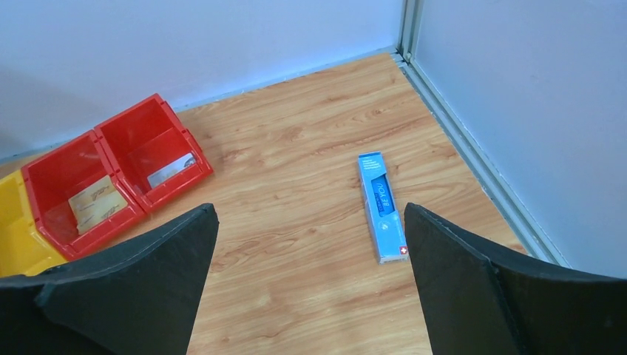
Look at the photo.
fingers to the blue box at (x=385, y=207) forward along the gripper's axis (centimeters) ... 17.2
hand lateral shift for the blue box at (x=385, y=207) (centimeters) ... right: 11.2
